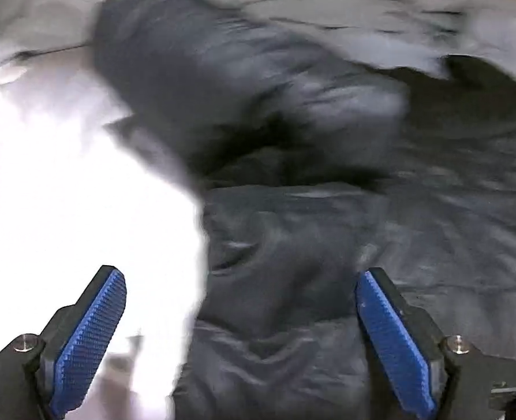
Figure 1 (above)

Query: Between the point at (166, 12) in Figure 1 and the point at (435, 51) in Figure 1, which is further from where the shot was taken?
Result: The point at (435, 51) in Figure 1.
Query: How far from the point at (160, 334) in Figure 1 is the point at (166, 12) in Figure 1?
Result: 159 mm.
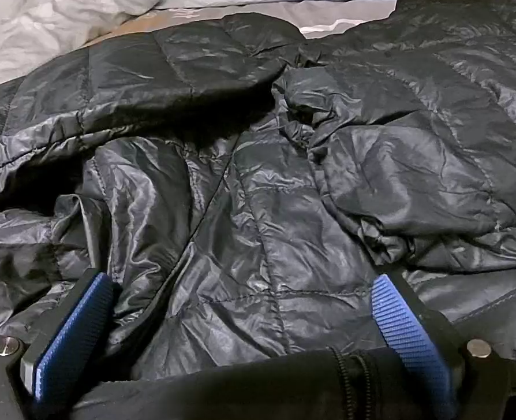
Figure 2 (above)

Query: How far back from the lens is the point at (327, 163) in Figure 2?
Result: 142 mm.
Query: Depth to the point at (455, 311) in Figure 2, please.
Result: 108 mm.
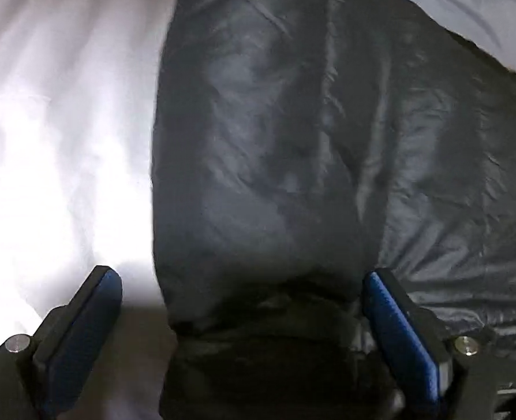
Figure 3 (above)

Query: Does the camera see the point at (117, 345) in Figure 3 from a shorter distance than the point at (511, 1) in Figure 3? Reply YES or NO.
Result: YES.
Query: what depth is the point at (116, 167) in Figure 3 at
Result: 133 mm.
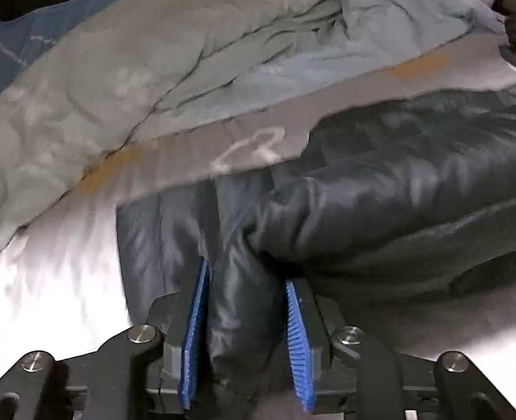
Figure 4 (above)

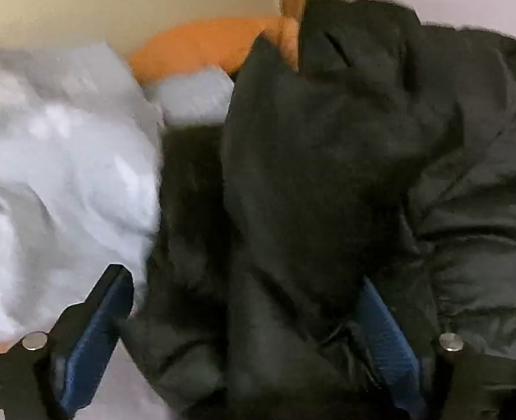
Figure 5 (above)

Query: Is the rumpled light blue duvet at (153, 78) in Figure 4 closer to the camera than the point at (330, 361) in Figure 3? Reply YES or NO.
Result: NO.
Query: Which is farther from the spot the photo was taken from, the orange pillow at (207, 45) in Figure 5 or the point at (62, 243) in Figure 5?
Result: The orange pillow at (207, 45) in Figure 5.
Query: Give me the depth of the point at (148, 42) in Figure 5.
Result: 722 mm.
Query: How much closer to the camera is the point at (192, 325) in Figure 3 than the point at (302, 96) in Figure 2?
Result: 53 mm.
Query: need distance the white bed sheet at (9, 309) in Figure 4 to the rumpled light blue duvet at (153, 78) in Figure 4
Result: 494 mm.
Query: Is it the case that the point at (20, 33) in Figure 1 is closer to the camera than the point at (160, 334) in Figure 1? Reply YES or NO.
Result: NO.
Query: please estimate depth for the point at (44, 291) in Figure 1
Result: 156 mm.
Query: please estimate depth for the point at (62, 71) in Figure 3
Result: 151 mm.
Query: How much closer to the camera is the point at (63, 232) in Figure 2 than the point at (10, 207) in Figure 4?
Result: 413 mm.
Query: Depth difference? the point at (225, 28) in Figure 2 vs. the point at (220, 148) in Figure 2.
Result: 65 mm.
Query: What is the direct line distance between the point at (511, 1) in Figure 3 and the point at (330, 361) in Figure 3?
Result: 606 mm.
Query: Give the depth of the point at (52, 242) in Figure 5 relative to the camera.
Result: 333 mm.
